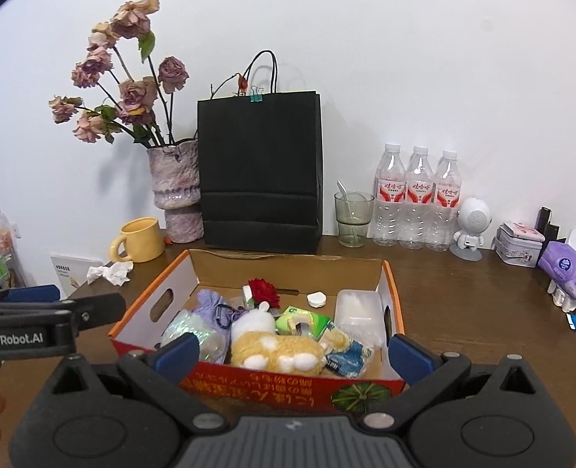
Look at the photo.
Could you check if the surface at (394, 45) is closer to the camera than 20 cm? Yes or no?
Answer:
no
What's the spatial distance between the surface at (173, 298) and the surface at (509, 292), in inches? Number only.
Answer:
24.5
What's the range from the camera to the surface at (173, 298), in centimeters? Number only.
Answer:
42.5
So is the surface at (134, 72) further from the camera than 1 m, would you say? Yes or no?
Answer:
no
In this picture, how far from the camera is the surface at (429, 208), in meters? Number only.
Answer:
0.575
